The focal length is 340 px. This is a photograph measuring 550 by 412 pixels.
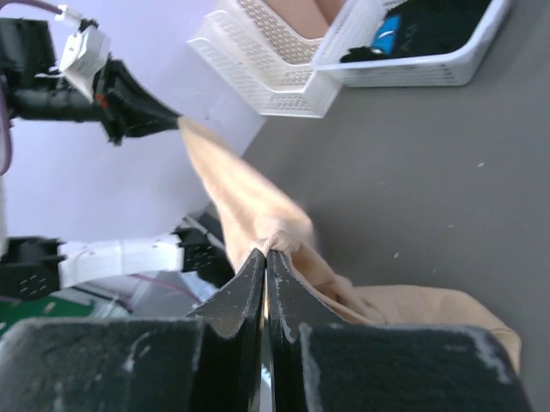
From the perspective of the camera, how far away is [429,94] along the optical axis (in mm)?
626

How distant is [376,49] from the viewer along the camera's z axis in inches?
28.37

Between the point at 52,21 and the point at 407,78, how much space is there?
0.690 m

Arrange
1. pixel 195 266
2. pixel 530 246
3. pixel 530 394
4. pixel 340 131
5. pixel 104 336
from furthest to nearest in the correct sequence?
pixel 340 131
pixel 195 266
pixel 530 246
pixel 530 394
pixel 104 336

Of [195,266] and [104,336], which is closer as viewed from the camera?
[104,336]

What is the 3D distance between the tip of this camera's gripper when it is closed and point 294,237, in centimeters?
1.6

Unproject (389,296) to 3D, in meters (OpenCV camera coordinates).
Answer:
(0.162, 0.124, 0.473)

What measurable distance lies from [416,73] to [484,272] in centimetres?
36.5

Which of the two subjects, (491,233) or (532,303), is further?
(491,233)

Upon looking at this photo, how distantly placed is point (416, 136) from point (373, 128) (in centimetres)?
10.0

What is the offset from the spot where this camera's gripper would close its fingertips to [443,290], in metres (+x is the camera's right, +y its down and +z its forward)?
(0.231, 0.090, 0.301)

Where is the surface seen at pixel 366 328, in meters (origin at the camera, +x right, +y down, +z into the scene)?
(0.009, 0.012, 0.034)

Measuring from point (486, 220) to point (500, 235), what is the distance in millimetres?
29

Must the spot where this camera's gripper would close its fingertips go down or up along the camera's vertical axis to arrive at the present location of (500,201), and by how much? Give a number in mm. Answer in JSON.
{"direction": "up", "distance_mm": 31}

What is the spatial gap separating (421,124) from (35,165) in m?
0.802

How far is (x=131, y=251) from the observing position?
0.570 metres

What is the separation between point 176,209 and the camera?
954 mm

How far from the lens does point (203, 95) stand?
0.895 metres

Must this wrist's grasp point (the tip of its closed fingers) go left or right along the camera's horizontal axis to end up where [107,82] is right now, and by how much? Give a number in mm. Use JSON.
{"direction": "left", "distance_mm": 200}

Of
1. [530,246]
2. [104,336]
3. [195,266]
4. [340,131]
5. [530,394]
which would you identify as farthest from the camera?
[340,131]

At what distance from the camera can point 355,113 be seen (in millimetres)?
729

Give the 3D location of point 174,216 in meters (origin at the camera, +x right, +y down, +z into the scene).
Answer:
(-0.287, 0.022, 0.957)

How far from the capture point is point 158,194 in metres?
0.911

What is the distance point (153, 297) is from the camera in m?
0.883

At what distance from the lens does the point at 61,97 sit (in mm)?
416

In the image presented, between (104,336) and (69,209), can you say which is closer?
(104,336)

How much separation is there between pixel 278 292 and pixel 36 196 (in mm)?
849
